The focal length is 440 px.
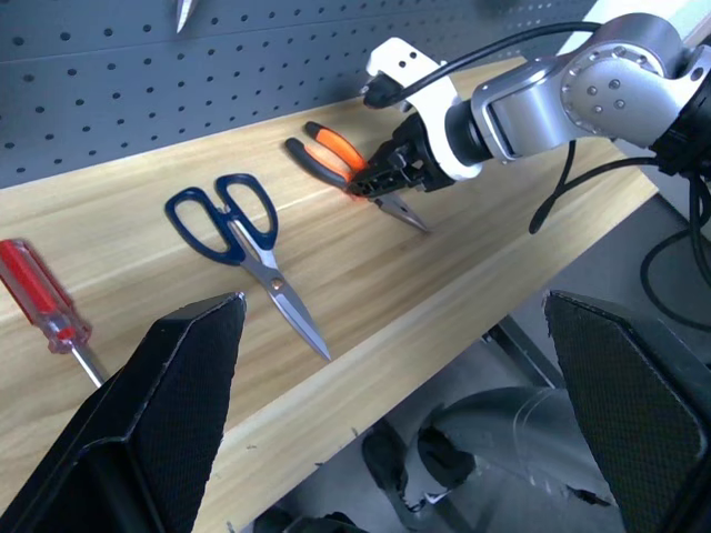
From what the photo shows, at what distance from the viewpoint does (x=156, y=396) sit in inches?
2.52

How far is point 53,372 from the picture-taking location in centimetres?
27.0

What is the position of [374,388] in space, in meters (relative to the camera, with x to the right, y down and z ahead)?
(0.016, 0.091, 0.335)

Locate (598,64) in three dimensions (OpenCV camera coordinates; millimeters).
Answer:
(140, -117, 245)

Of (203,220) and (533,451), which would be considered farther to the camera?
(533,451)

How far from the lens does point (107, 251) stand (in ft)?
1.049

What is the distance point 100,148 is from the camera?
343 millimetres

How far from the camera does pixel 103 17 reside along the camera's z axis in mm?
267

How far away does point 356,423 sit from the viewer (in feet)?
1.040

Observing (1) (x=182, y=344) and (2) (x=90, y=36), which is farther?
(2) (x=90, y=36)

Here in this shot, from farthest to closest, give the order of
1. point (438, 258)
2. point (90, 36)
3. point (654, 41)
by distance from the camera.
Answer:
point (438, 258) > point (90, 36) > point (654, 41)

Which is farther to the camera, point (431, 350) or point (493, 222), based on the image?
point (493, 222)

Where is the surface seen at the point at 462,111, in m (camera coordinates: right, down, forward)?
(0.081, -0.118, 0.323)

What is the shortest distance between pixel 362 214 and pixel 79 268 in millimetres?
235

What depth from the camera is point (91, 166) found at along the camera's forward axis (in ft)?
1.151

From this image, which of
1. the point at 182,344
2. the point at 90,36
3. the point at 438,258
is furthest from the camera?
the point at 438,258

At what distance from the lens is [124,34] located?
28.3cm

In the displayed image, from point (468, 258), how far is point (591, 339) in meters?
0.351

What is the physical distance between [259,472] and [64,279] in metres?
0.189

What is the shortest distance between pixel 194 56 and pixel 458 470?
1.929 ft

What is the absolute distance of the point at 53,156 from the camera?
32.3 centimetres

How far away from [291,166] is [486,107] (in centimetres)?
19.0

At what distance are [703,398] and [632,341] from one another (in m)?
0.014
